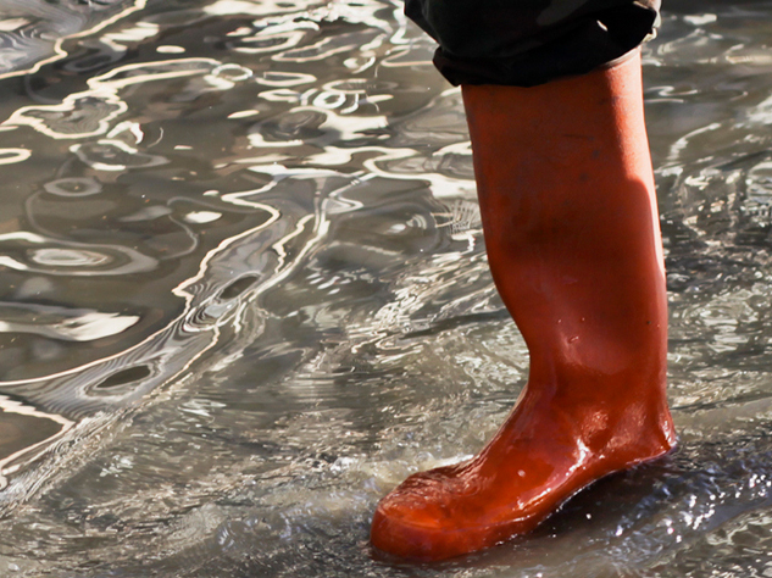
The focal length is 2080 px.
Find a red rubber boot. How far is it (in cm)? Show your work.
Pixel: (559, 310)
Edges: (505, 539), (603, 71)
Size in the image = √((603 - 505)² + (539 - 71)²) = 478 px
Actual size ≈ 35.0 cm
Depth = focal length · actual size / size in the image = 2080 · 35.0 / 478 = 152.3 cm
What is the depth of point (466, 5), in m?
1.399
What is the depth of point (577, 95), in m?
1.454
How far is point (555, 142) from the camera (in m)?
1.466
